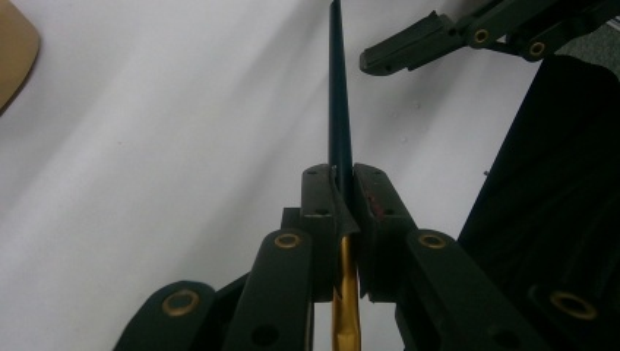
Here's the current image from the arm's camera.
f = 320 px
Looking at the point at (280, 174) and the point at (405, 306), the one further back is the point at (280, 174).
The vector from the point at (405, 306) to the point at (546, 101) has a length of 26.2 centimetres.
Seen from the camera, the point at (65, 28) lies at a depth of 17.2 centimetres.
